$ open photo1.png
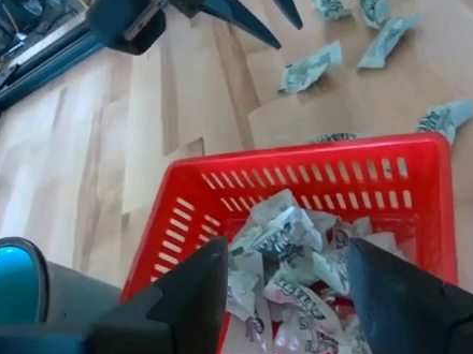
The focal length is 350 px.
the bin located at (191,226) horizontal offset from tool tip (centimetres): left by 5.1
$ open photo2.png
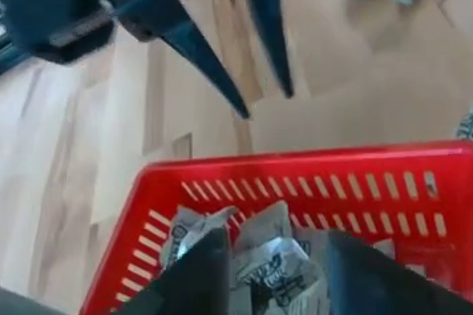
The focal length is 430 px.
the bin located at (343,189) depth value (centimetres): 17.3
